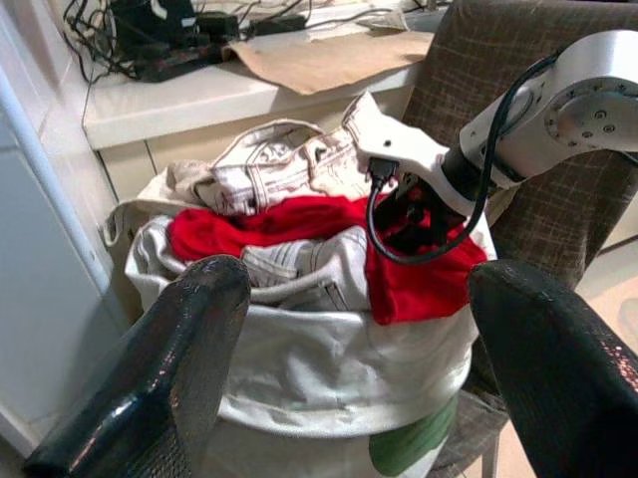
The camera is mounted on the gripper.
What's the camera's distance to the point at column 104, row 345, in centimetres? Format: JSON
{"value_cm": 42.0}
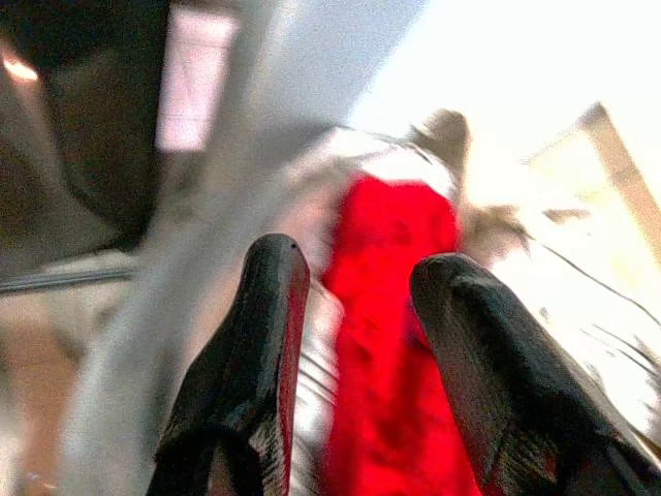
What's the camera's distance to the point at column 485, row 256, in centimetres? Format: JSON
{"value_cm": 23.5}
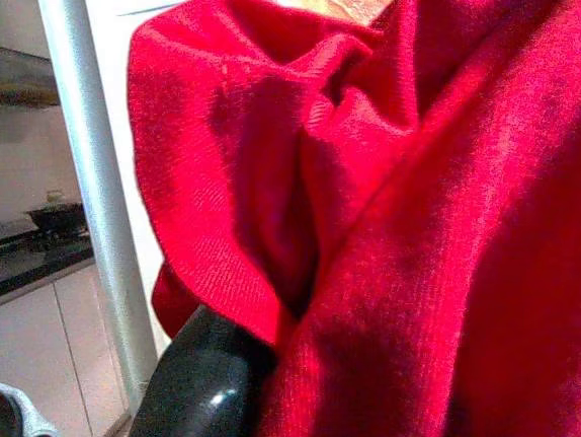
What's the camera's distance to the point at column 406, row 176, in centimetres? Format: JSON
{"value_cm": 6.1}
